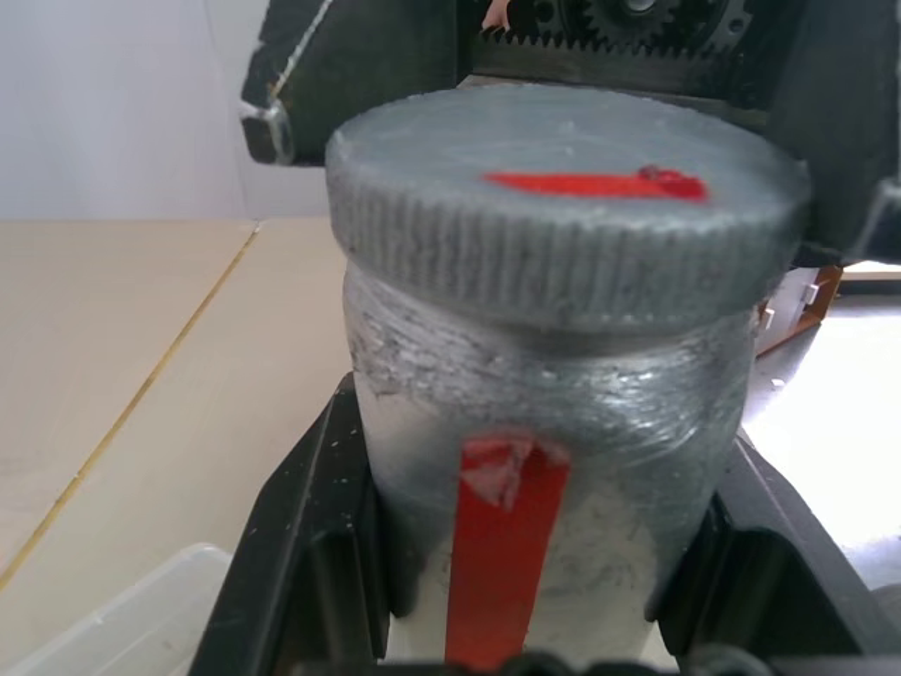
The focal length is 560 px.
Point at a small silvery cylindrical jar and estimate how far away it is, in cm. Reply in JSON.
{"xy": [565, 348], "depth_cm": 5.1}
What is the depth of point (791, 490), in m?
0.064
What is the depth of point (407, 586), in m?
0.068
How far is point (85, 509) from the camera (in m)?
0.290
